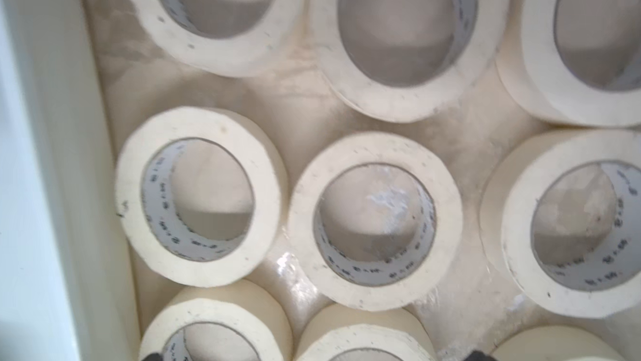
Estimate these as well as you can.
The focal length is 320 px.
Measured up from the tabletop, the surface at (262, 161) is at 36 mm.
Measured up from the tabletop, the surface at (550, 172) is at 36 mm.
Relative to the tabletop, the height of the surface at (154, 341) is 38 mm.
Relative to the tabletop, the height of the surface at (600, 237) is 0 mm.
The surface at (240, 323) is 36 mm above the tabletop.
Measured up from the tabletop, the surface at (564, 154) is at 36 mm.
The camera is 246 mm above the tabletop.
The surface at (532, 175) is 35 mm above the tabletop.
